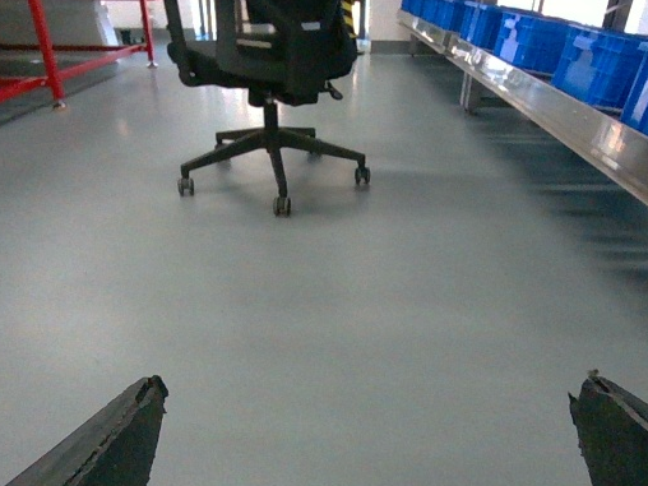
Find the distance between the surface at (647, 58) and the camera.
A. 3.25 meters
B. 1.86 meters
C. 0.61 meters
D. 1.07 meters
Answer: D.
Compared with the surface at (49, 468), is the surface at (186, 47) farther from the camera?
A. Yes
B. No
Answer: A.
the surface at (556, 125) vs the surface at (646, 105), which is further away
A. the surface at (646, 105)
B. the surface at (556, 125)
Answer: B.
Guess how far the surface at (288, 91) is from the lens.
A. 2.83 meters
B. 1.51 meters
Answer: B.
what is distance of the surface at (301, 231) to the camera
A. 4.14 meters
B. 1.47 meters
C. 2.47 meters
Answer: B.
